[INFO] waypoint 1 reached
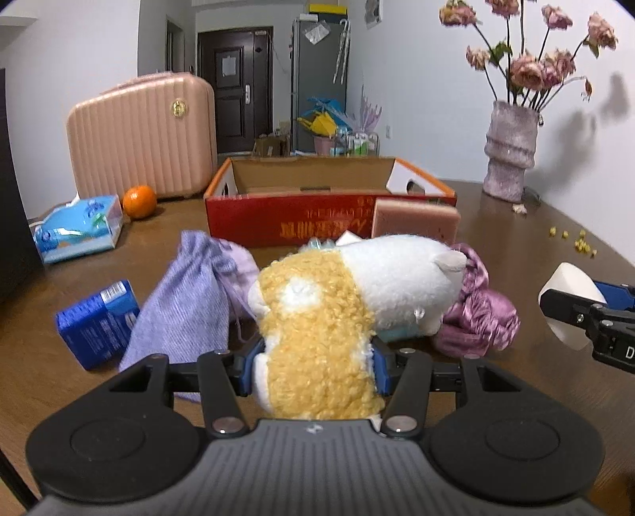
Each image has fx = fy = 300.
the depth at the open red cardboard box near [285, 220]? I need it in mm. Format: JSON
{"estimate_mm": 350}
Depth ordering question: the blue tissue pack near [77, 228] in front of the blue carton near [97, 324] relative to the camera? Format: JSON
{"estimate": false}
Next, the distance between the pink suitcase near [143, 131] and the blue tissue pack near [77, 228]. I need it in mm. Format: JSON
{"estimate_mm": 219}
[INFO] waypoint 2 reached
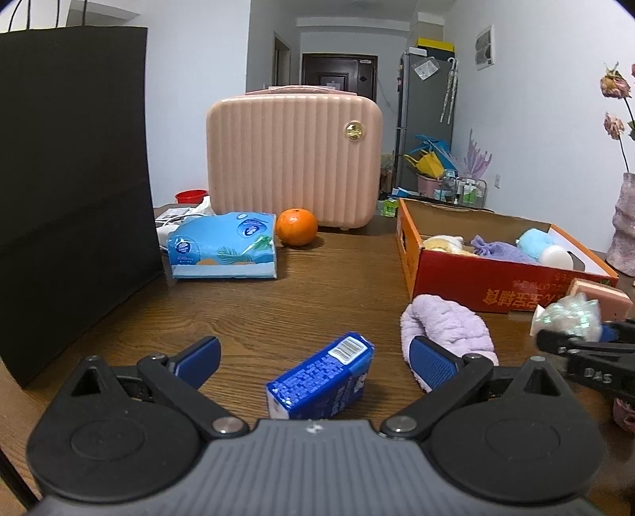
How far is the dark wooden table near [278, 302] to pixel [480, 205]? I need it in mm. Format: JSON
{"estimate_mm": 2018}
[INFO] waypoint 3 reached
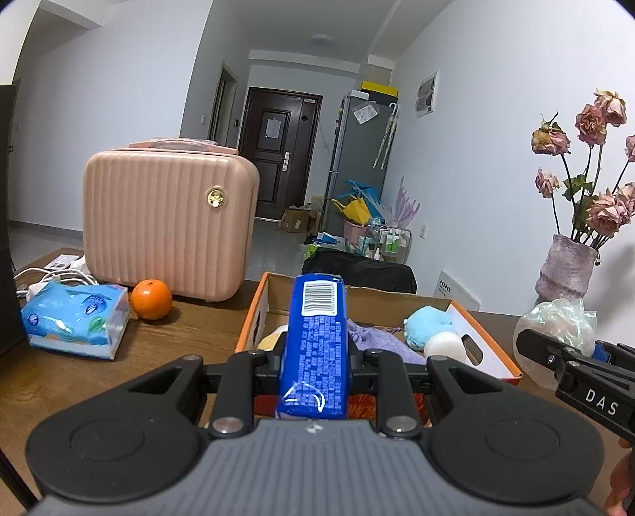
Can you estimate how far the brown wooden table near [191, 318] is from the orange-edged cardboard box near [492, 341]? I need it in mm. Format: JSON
{"estimate_mm": 442}
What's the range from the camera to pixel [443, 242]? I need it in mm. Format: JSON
{"estimate_mm": 1572}
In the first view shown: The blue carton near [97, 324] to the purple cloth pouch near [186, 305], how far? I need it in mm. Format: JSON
{"estimate_mm": 82}
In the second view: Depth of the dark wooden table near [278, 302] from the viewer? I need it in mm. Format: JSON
{"estimate_mm": 325}
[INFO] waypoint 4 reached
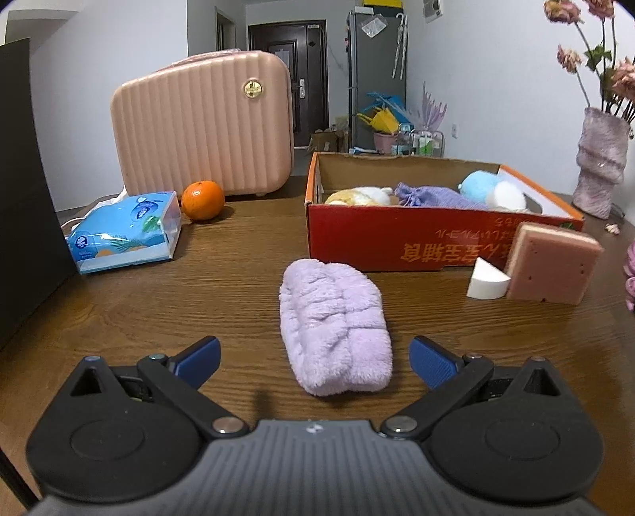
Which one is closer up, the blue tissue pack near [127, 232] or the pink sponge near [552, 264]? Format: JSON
{"estimate": "pink sponge"}
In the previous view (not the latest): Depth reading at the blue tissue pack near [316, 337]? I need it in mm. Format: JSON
{"estimate_mm": 113}
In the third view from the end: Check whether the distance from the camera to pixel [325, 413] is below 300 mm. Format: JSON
{"estimate": true}
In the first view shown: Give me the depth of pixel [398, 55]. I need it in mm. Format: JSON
{"estimate_mm": 1470}
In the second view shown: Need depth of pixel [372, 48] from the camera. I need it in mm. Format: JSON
{"estimate_mm": 3635}
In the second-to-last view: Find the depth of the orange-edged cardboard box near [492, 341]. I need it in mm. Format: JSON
{"estimate_mm": 354}
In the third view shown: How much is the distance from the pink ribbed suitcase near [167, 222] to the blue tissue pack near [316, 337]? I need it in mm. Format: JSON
{"estimate_mm": 381}
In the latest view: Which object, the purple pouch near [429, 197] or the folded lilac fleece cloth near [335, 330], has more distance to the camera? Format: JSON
{"estimate": "purple pouch"}
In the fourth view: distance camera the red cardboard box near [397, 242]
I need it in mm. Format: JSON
{"estimate_mm": 264}
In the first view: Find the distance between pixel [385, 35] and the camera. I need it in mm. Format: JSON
{"estimate_mm": 1584}
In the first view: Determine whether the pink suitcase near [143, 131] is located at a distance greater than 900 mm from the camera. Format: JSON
{"estimate": false}
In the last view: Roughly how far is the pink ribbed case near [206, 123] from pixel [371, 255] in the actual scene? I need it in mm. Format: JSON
{"estimate_mm": 318}
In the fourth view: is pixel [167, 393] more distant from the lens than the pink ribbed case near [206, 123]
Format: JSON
{"estimate": false}
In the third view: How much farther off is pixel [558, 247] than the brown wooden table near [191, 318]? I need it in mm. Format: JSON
{"estimate_mm": 71}
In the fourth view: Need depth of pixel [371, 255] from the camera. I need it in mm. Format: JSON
{"estimate_mm": 273}
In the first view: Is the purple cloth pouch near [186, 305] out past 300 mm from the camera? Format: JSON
{"estimate": false}
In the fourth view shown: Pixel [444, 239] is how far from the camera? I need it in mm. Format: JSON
{"estimate_mm": 261}
